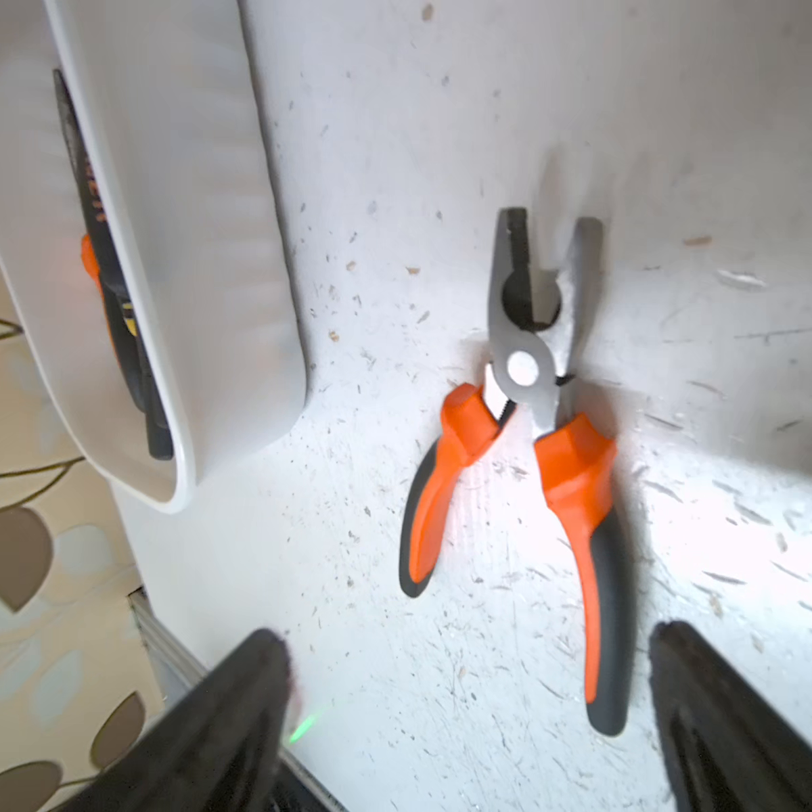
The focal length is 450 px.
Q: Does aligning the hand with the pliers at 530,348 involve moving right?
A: yes
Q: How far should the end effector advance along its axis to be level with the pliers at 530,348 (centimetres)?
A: 5.3cm
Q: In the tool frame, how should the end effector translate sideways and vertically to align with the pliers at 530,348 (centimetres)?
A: 1.8cm right; 4.4cm up
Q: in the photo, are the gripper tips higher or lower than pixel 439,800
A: higher
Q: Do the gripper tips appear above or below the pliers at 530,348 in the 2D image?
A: below
